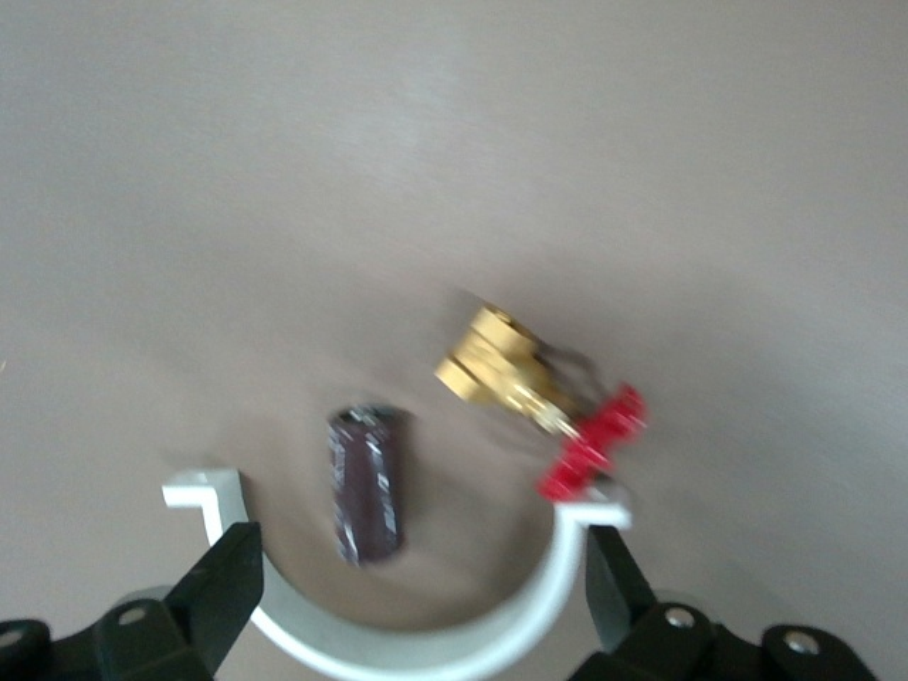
<question>Estimate the position of the dark cylindrical capacitor with respect to the gripper's fingertips: three numbers x, y, z in centimetres, camera axes x right, y down, z forward.</question>
<answer>(-2.8, -2.7, 5.7)</answer>
<question>What is the position of the white curved bracket in centimetres, measured from the camera along the axes x right, y down, z forward?</question>
<answer>(-5.6, 13.8, 25.1)</answer>
